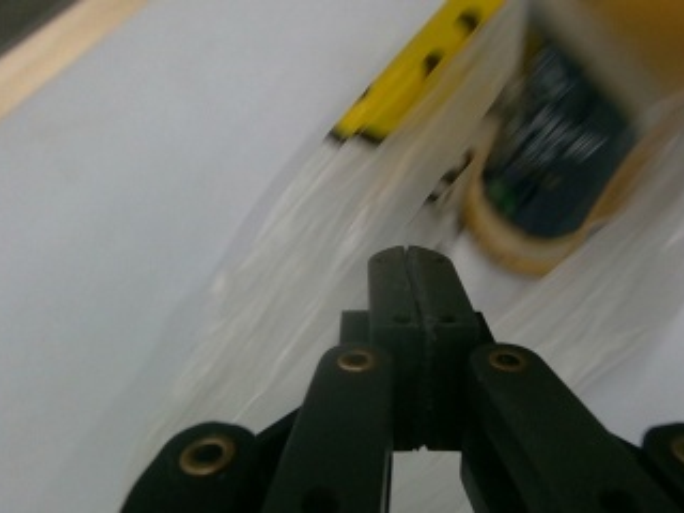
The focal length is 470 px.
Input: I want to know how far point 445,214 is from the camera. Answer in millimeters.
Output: 206 millimeters
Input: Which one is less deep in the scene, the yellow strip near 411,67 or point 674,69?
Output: Point 674,69
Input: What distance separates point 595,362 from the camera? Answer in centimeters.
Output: 17.8 centimeters
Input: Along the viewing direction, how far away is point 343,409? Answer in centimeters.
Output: 6.2 centimeters
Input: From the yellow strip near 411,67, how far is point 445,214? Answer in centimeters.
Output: 6.6 centimeters
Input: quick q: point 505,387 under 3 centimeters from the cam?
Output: Nope
